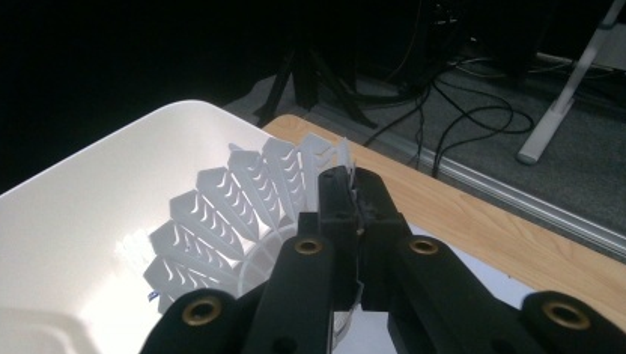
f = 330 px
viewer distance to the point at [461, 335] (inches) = 1.9
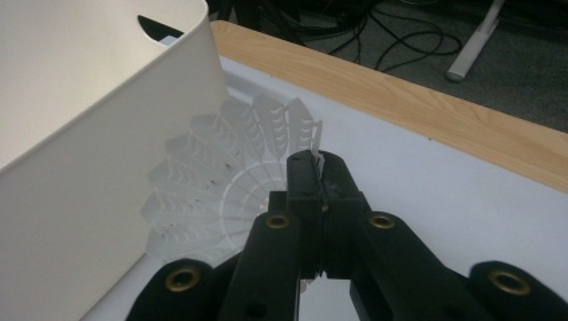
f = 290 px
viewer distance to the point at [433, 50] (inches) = 53.8
